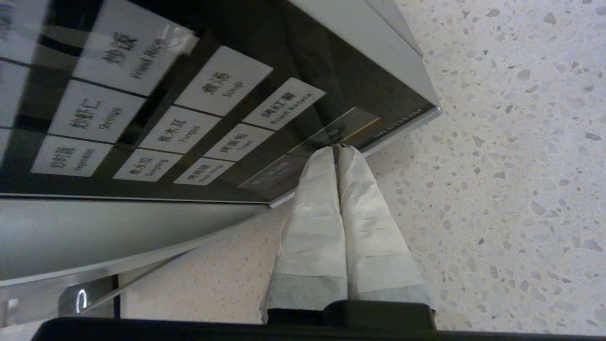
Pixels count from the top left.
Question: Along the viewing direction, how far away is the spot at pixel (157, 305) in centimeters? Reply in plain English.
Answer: Measured from the camera, the spot at pixel (157, 305) is 32.6 cm away.

